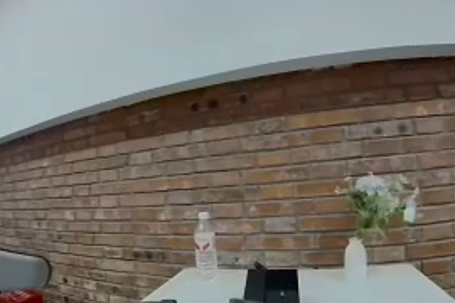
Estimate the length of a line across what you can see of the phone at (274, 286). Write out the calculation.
True size ≈ 11.2 cm
Endpoints: (247, 281), (297, 290)
Size in pixels = sqrt((297 - 247)^2 + (290 - 281)^2) = 51 px
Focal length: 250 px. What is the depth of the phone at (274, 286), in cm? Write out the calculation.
Depth = focal length * true size / size in pixels = 250 * 11.2 / 51 = 54.9 cm
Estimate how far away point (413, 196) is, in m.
0.550
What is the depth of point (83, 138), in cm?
122.1
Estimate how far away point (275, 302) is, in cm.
48.7
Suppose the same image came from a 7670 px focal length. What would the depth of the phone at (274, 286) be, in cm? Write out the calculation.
Depth = focal length * true size / size in pixels = 7670 * 11.2 / 51 = 1684.4 cm
